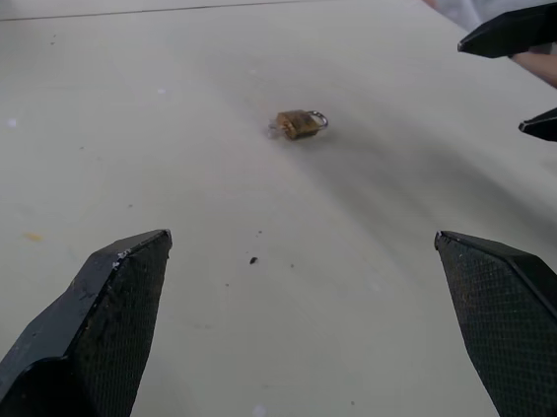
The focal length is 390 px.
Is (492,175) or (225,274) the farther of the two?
(492,175)

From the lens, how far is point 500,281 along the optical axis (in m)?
0.076

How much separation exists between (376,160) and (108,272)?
0.237m

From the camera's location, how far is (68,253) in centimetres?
16.1

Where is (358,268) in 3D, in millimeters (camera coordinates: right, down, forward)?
(43, 32, 209)

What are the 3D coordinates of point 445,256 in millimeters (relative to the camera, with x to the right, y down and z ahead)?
(43, 13, 101)

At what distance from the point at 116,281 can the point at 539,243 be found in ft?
0.965

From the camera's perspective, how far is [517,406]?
6.9cm

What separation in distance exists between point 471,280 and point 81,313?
0.079 metres

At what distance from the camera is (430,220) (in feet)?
0.832

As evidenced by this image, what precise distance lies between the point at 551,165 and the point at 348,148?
217 millimetres

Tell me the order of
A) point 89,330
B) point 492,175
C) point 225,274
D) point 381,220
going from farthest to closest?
point 492,175 → point 381,220 → point 225,274 → point 89,330

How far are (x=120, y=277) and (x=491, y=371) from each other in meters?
0.074

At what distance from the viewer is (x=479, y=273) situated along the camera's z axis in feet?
0.274

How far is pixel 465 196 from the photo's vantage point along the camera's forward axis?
283mm

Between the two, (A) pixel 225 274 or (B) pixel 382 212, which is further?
(B) pixel 382 212

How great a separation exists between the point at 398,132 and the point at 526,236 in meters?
0.119

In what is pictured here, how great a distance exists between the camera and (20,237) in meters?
0.161

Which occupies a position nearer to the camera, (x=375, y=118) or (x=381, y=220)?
(x=381, y=220)

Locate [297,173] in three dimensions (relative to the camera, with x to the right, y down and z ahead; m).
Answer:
(0.012, -0.022, 0.246)

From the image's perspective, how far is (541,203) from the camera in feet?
1.009

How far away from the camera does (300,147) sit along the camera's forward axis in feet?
0.863

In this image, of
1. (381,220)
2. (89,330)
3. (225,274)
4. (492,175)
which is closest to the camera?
(89,330)
